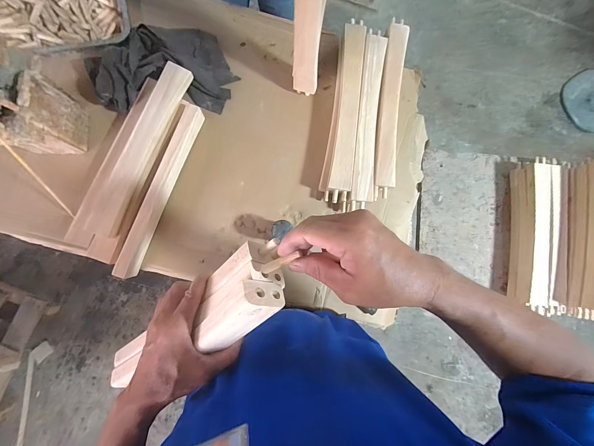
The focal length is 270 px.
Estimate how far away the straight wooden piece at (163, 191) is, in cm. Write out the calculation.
Opposite edges: (197, 107), (121, 278)
Physical size ≈ 39.0 cm
Size in the image = √((197 − 121)² + (278 − 107)²) = 187 px
Distance from the camera = focal length × physical size / size in the image = 270 × 39.0 / 187 = 56.3 cm
